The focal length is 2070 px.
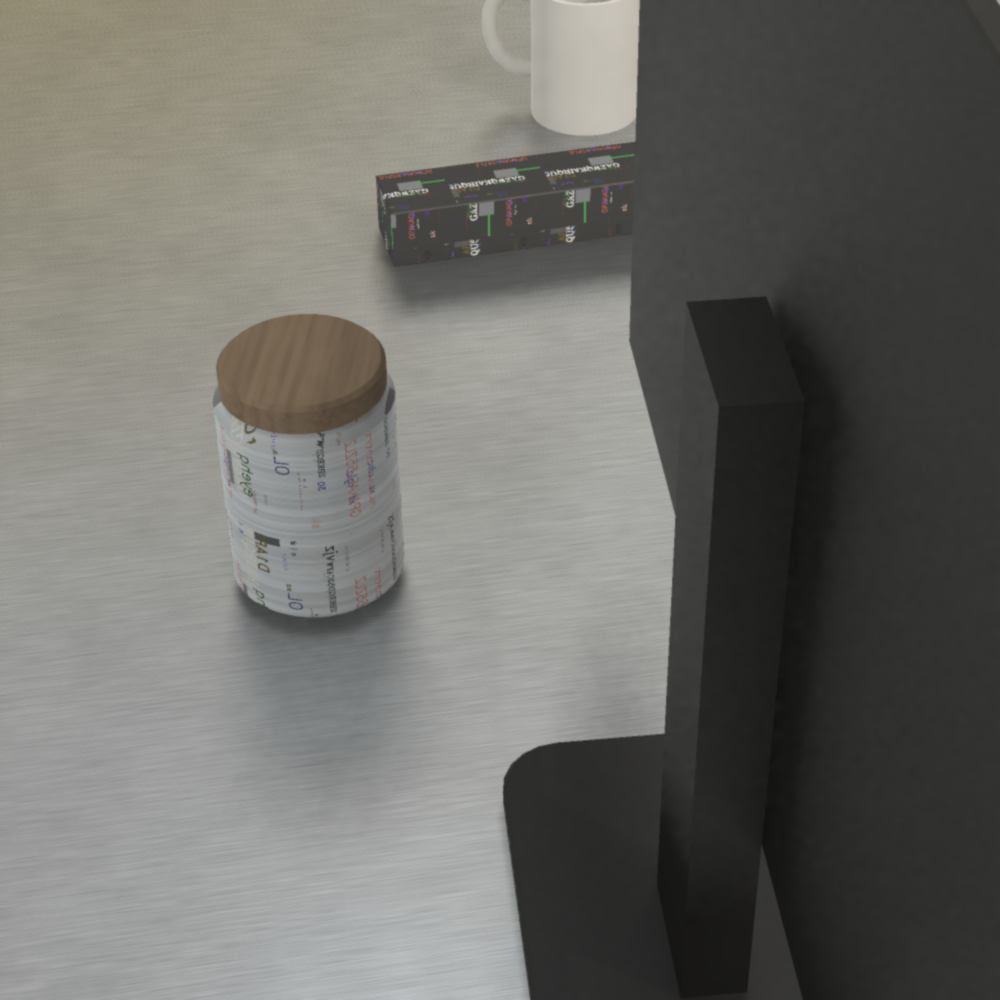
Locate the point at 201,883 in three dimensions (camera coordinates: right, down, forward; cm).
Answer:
(-11.9, 15.2, 82.0)

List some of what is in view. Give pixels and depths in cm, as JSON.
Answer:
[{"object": "jar", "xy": [310, 464], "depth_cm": 88.0}]

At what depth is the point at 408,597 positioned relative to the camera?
952mm

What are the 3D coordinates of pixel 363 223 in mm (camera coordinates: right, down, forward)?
(-80, -162, 1210)

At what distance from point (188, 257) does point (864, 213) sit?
0.722 metres

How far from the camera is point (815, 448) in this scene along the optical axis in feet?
1.939

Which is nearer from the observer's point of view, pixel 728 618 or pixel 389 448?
pixel 728 618

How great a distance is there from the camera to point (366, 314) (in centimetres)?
113.5

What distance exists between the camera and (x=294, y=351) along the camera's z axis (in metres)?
0.898

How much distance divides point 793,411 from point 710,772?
148 millimetres

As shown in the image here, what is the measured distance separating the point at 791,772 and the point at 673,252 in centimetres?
24.4

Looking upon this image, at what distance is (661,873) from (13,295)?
1.833ft

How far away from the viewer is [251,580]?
93.5cm

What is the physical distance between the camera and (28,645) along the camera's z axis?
930 millimetres

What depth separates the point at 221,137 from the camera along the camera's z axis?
4.241ft

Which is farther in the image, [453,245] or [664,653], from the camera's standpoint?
[453,245]

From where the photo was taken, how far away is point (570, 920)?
0.791 meters

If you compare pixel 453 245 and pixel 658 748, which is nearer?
pixel 658 748
